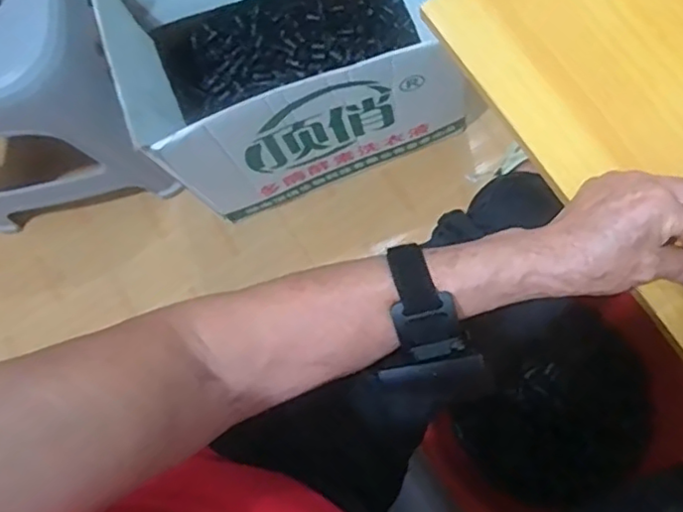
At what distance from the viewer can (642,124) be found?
0.398m

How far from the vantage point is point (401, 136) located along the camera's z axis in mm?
877

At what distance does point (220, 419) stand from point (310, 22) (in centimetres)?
70.9

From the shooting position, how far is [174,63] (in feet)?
3.093

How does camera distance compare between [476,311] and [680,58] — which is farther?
[680,58]

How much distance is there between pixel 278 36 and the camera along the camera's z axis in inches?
35.47

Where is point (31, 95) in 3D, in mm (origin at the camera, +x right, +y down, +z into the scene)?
(-352, -189, 789)

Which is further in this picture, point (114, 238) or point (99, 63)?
point (114, 238)

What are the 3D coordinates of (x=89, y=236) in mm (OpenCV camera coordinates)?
(-372, -32, 1028)

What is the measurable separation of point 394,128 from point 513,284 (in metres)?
0.535

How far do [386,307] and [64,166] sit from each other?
2.960 feet

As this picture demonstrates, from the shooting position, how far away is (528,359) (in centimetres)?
78.8

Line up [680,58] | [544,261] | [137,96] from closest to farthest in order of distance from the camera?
[544,261] < [680,58] < [137,96]

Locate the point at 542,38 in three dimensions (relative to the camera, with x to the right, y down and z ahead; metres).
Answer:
(0.145, -0.156, 0.424)

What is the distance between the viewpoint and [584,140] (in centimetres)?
40.0

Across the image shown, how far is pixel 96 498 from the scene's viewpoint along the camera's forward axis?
0.273m

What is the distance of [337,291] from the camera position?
35.1 centimetres

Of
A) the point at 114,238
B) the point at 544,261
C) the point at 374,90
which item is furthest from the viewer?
the point at 114,238

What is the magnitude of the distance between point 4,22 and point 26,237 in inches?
14.67

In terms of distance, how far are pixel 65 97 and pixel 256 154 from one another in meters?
0.238

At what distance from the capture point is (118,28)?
2.623 ft

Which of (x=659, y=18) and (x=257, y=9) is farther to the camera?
(x=257, y=9)

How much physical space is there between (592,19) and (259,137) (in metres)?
0.441
